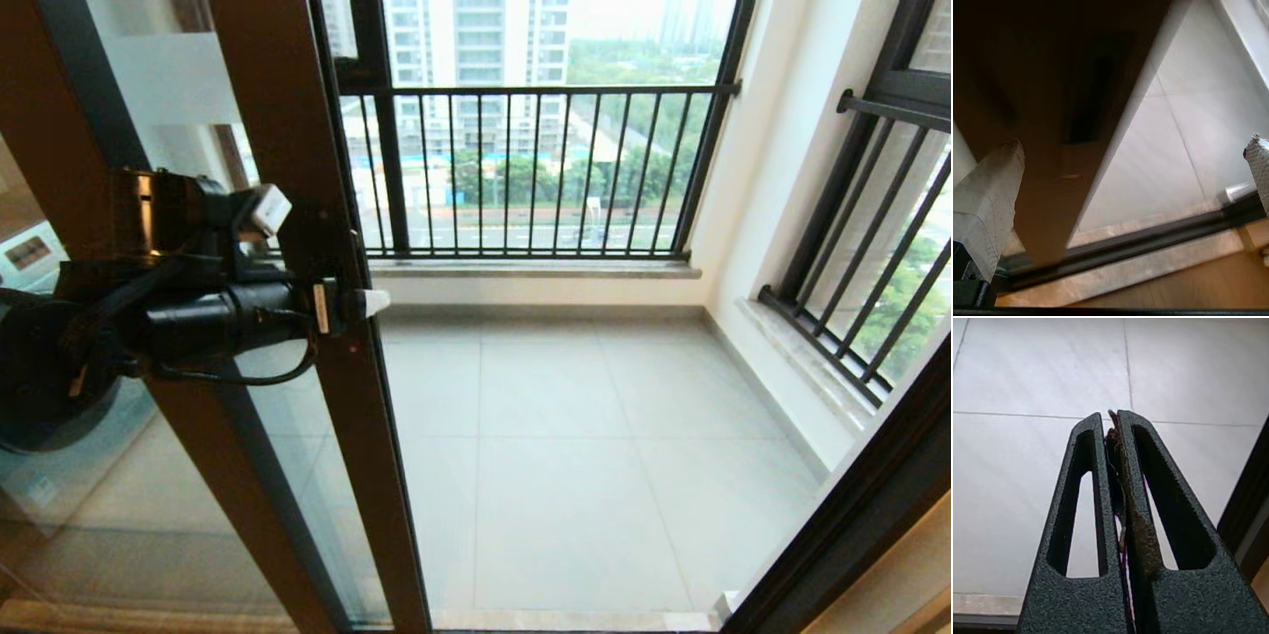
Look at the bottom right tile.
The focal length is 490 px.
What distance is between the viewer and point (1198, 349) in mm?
1771

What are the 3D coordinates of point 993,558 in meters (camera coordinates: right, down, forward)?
(-0.282, 0.198, 1.173)

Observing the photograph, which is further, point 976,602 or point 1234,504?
point 976,602

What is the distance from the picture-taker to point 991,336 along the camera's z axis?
1.70 m

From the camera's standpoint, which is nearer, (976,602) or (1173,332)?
(976,602)

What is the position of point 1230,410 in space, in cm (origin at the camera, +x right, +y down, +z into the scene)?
(37.7, -20.8, 158.7)

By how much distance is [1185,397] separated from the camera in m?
1.60

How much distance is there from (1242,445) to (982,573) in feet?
2.73

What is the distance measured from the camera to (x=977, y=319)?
1746 millimetres

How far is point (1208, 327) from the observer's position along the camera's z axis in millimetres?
1867

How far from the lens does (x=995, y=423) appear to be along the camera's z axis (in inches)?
56.83

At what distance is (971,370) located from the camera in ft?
5.17

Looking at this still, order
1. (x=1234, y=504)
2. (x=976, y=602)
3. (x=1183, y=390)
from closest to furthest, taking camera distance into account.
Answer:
(x=1234, y=504) < (x=976, y=602) < (x=1183, y=390)

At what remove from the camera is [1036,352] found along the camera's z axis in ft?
5.46

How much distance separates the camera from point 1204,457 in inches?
56.83

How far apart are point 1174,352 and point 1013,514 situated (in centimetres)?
87.2

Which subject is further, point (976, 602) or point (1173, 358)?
point (1173, 358)

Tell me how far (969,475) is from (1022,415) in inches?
10.55

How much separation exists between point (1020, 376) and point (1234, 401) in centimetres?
70.1

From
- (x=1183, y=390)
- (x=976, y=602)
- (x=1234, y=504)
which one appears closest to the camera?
(x=1234, y=504)

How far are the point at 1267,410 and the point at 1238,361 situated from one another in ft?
0.83

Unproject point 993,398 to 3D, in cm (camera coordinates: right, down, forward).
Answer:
(-37.0, -23.9, 150.6)

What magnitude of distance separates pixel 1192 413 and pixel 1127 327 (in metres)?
0.47
